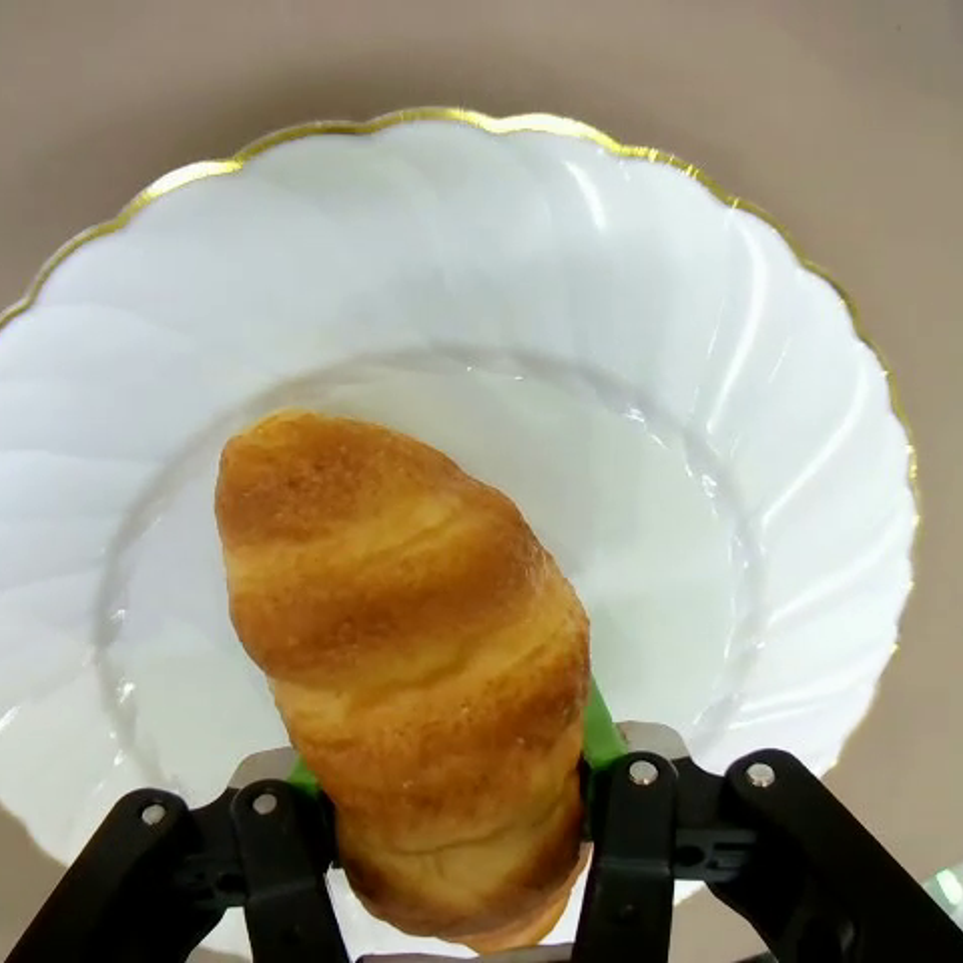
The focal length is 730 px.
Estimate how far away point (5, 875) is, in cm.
18.8
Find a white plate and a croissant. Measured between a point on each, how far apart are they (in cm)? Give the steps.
White plate: at (725, 342), depth ≈ 11.8 cm
Croissant: at (404, 643), depth ≈ 10.1 cm
Difference in the image plane ≈ 7.4 cm
Depth difference = 11.8 - 10.1 = 1.7 cm
Distance = √(difference in the image plane² + depth difference²) = √(7.4² + 1.7²) = 7.6 cm
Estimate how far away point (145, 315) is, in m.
0.110
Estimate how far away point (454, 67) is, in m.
0.107
